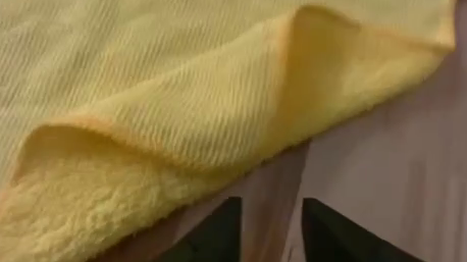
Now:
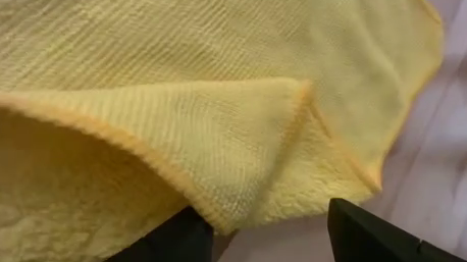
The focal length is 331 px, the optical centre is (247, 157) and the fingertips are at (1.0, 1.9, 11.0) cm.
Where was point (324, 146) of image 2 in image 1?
[354, 39]
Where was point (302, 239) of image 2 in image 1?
[391, 135]
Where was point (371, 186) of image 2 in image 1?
[436, 47]
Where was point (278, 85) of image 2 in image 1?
[259, 29]
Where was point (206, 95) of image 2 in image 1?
[196, 68]
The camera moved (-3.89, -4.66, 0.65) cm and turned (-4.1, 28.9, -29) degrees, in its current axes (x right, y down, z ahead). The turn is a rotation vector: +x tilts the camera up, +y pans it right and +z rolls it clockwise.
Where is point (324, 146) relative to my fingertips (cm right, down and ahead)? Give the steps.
Same point in image 1: (354, 39)
Lens distortion: small
With the camera's turn undone = (354, 39) rotated by (4.1, -28.9, 29) degrees = (238, 45)
Shift in y = 45 - 146 = -101 px
Pixels from centre = 45 - 157 = -112 px
Depth = (focal length * move down - pixels from centre * move ahead) / shift = (331 * (-4.66) - (-112) * 0.65) / (-101) = (-1542.46 - (-72.8)) / (-101) = -1469.66 / (-101) = 14.6 cm
Right of the camera = (x - centre x) * depth / focal length = (324 - 247) * 14.6 / 331 = 3.4 cm
Down from the camera = (y - centre y) * depth / focal length = (146 - 157) * 14.6 / 331 = -0.5 cm
From the fingertips = (right, down, depth) - fingertips = (3.4, -0.5, 14.6) - (1.0, 1.9, 11.0) = (2.4, -2.4, 3.6) cm
Between the fingers? no
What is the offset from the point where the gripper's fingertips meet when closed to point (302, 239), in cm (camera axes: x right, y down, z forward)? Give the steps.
Same point in image 1: (391, 135)
Lens distortion: small
With the camera's turn undone = (391, 135) rotated by (4.1, -28.9, 29) degrees = (221, 141)
Shift in y = 141 - 239 = -98 px
Pixels from centre = 141 - 157 = -16 px
Depth = (focal length * move down - pixels from centre * move ahead) / shift = (331 * (-4.66) - (-16) * 0.65) / (-98) = (-1542.46 - (-10.4)) / (-98) = -1532.06 / (-98) = 15.6 cm
Right of the camera = (x - centre x) * depth / focal length = (302 - 247) * 15.6 / 331 = 2.6 cm
Down from the camera = (y - centre y) * depth / focal length = (239 - 157) * 15.6 / 331 = 3.9 cm
From the fingertips = (right, down, depth) - fingertips = (2.6, 3.9, 15.6) - (1.0, 1.9, 11.0) = (1.6, 2.0, 4.6) cm
Between the fingers? no
